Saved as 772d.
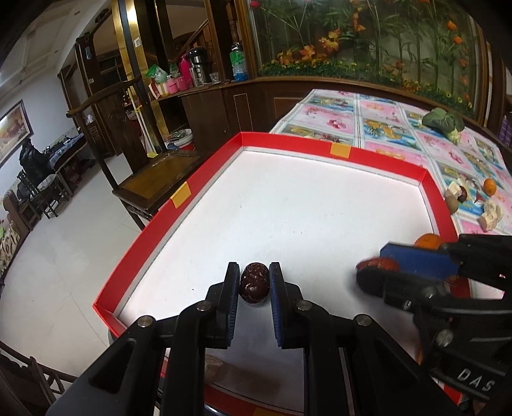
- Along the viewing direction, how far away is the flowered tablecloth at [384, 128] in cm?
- ~32 cm
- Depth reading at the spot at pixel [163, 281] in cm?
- ~14 cm
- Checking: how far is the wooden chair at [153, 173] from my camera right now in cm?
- ~86 cm
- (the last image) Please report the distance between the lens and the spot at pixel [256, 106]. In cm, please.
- ~131 cm
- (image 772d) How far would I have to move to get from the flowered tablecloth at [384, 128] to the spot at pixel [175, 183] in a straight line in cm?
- ~74 cm
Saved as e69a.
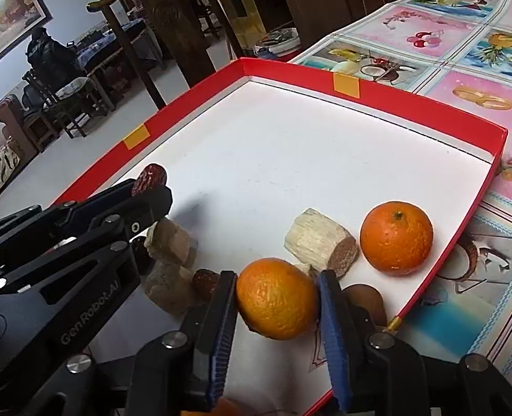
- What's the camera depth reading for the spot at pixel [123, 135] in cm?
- ~249 cm
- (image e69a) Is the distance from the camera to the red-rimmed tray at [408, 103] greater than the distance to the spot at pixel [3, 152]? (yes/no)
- no
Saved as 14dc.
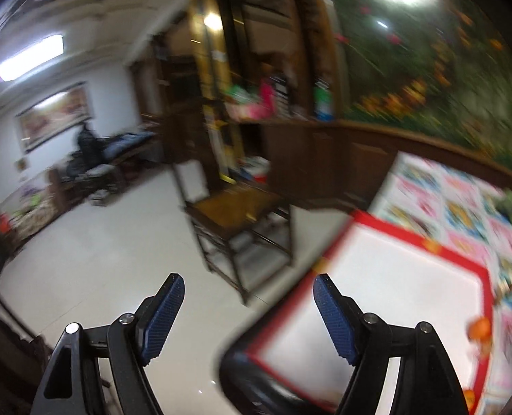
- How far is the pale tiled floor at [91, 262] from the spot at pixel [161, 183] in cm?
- ~163 cm
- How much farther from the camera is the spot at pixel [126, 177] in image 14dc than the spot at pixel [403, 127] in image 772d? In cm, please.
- 275 cm
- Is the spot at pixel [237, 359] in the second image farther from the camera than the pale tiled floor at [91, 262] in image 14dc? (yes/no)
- no
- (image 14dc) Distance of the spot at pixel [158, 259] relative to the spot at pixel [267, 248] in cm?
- ~84 cm
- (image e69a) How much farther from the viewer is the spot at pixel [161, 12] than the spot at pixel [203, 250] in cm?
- ~76 cm
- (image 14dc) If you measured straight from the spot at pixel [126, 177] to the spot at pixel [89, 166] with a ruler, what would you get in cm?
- ~78 cm
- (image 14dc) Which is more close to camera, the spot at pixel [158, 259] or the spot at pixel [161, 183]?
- the spot at pixel [158, 259]
